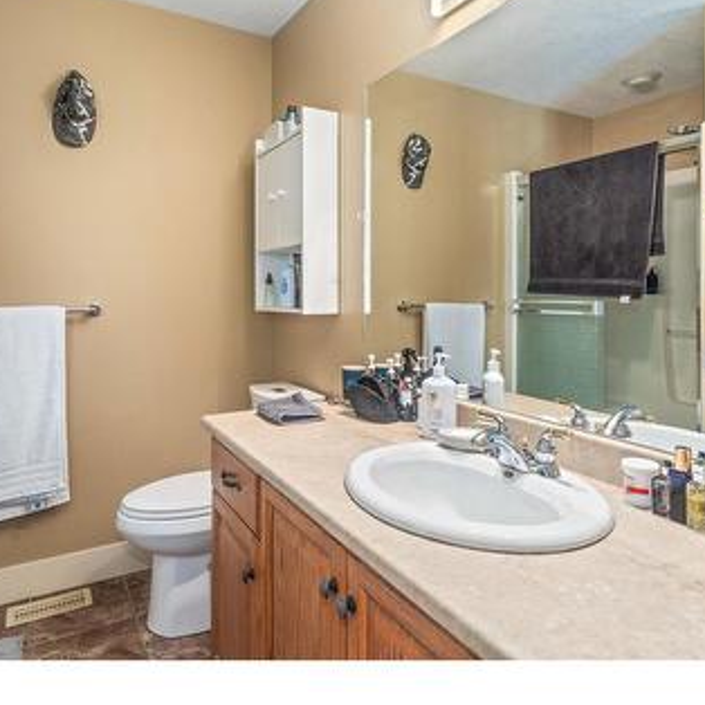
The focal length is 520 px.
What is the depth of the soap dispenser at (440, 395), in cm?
137.9
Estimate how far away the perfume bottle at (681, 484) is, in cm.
88.3
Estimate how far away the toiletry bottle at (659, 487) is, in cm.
90.5
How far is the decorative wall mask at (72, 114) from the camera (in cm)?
204.3
